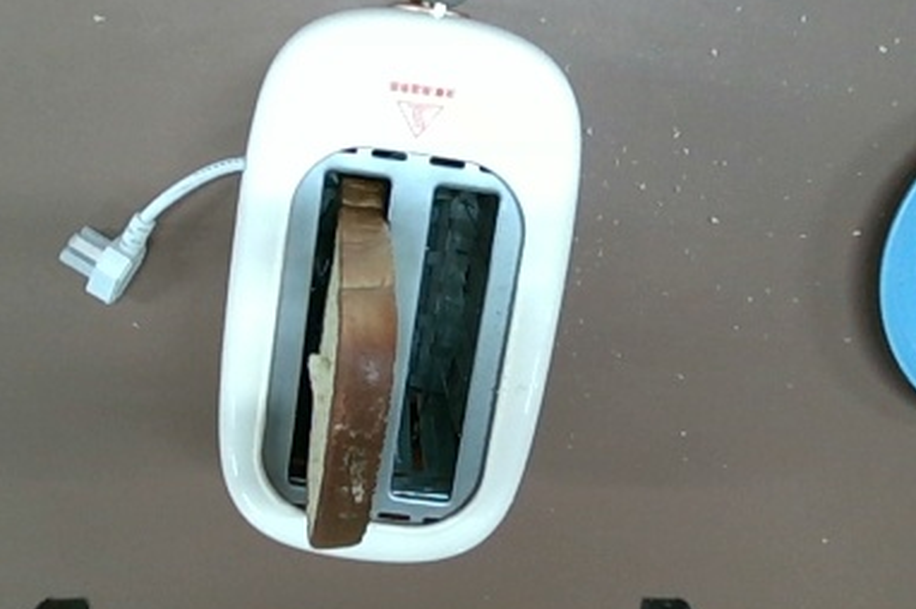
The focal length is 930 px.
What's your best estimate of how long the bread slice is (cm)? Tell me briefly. Around 13.5 centimeters long.
